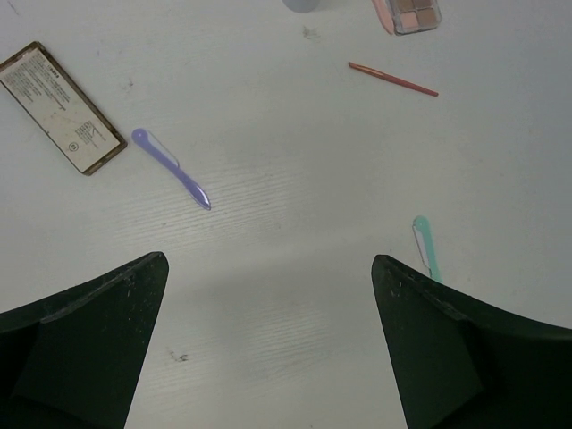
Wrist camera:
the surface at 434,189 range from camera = 15 inches
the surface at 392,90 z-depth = 15 inches
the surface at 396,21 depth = 15 inches
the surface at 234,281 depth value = 14 inches
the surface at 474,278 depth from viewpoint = 15 inches
